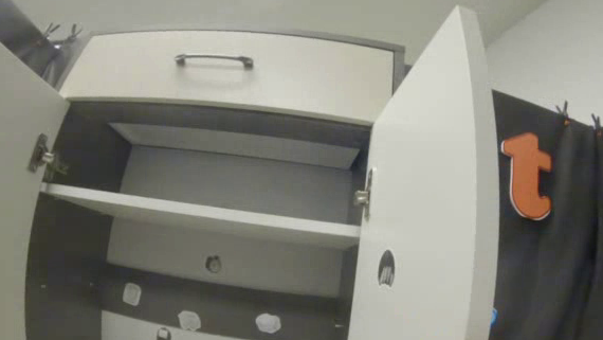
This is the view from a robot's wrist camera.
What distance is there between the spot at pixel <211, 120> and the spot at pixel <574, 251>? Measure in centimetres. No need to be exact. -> 95 cm
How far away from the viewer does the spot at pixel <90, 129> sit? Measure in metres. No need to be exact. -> 0.53 m
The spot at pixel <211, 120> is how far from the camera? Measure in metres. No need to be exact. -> 0.50 m
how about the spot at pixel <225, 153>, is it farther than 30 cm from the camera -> yes
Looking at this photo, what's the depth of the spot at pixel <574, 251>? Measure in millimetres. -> 680 mm
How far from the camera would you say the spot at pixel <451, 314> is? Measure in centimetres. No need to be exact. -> 15 cm
